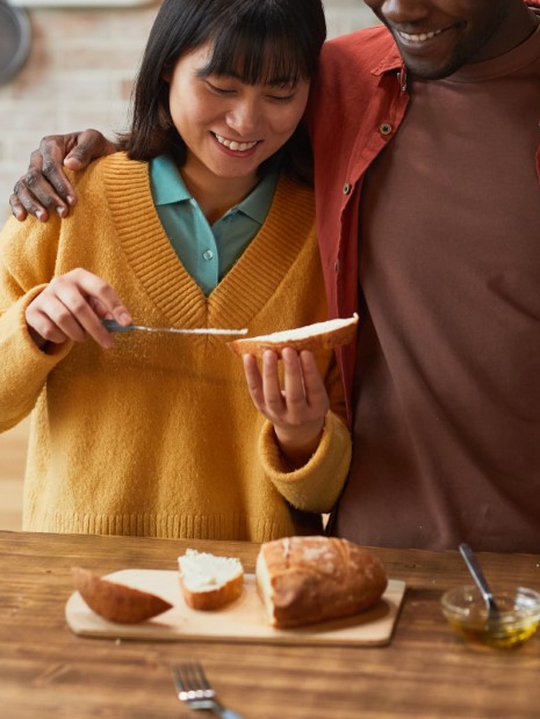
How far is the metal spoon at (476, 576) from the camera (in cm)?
159.3
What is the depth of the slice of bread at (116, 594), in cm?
153.5
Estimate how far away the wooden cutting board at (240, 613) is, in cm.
153.3
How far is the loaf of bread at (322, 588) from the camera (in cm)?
156.0
